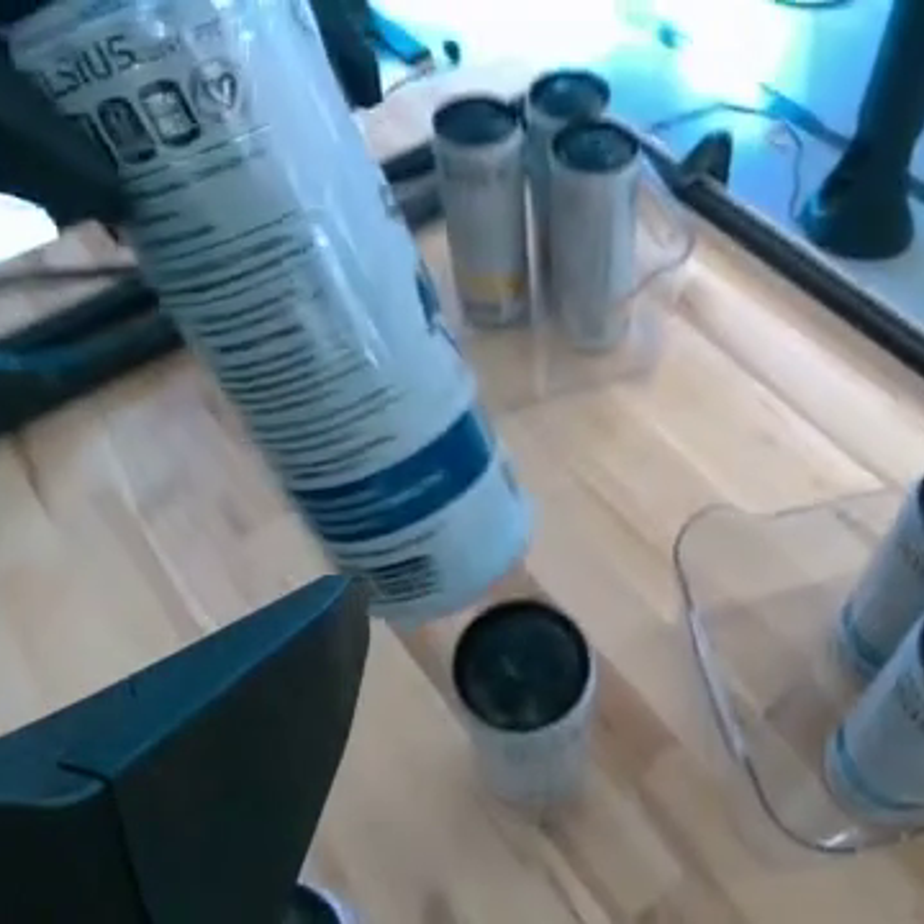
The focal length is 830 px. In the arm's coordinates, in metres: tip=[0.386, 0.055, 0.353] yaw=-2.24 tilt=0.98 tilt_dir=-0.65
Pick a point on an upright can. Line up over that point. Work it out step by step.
Upright can: at (517, 694)
Spot straight below the gripper: below the image
Gap right in the image: about -0.042 m
Gap up in the image: about 0.063 m
Image right, in the arm's axes = (cos(yaw), sin(yaw)) = (cos(-2.24), sin(-2.24)) = (-0.620, -0.784)
Image up, in the arm's axes = (-sin(yaw), cos(yaw)) = (0.784, -0.620)
Move = gap right * image right + gap up * image up = -0.042 * (-0.620, -0.784) + 0.063 * (0.784, -0.620) = (0.075, -0.006) m
New position = tip + move = (0.386, 0.055) + (0.075, -0.006) = (0.461, 0.049) m
Length of the move = sqrt(0.075^2 + (-0.006)^2) = 0.075 m
Already lined up (within 0.02 m)? 0.075 >= 0.02, so no
